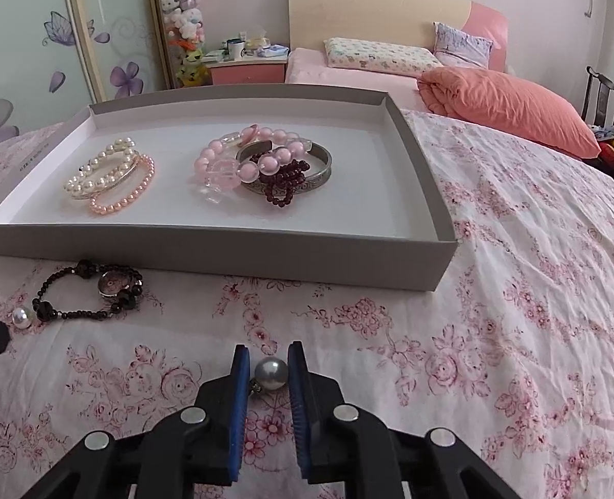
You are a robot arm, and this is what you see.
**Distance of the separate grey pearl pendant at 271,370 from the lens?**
~11.4 centimeters

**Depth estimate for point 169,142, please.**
~25.2 centimeters

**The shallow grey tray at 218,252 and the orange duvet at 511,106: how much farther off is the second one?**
~69.1 centimeters

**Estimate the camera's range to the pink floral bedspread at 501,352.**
~12.8 centimeters

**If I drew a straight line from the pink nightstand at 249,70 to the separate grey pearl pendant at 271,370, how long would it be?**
~187.7 centimeters

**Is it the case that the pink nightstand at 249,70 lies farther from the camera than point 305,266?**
yep

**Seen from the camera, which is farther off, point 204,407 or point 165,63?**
point 165,63

